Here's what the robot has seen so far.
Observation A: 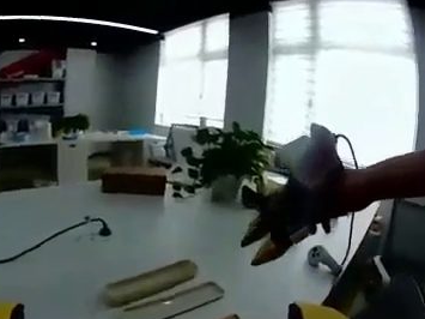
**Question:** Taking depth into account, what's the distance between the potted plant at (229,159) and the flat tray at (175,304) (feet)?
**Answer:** 2.6 ft

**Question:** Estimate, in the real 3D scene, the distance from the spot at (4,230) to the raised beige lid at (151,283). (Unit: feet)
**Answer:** 1.8 ft

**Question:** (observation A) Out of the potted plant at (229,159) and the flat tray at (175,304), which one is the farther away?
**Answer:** the potted plant

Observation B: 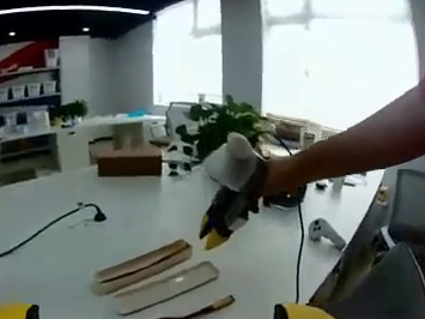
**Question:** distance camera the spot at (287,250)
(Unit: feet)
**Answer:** 2.1 ft

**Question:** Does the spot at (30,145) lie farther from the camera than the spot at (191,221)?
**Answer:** yep

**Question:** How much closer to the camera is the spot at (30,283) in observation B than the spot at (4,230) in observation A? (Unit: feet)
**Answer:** 0.6 ft

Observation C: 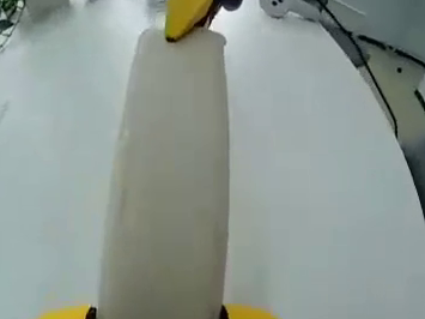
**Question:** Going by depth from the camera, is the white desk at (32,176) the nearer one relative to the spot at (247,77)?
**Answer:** yep

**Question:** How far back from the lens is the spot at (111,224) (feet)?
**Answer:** 0.3 ft

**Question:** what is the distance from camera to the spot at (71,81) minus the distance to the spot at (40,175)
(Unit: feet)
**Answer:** 0.3 ft

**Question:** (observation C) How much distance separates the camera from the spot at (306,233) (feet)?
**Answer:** 0.7 ft

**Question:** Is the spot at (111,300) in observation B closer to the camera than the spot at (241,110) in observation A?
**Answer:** yep

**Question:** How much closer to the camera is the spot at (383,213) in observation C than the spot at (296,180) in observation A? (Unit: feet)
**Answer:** 0.3 ft

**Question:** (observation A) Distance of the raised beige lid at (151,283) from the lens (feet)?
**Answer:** 1.6 ft

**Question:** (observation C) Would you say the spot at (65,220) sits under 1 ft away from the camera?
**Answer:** yep

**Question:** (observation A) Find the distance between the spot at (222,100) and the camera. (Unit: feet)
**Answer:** 12.5 ft

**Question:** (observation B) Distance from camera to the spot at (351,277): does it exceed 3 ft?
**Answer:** yep

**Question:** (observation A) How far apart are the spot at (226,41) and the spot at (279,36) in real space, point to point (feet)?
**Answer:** 3.3 ft

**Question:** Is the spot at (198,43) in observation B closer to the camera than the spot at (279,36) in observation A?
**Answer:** nope

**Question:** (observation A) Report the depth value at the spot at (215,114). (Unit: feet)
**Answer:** 12.8 ft

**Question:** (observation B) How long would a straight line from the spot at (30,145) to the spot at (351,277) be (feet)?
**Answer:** 18.3 ft

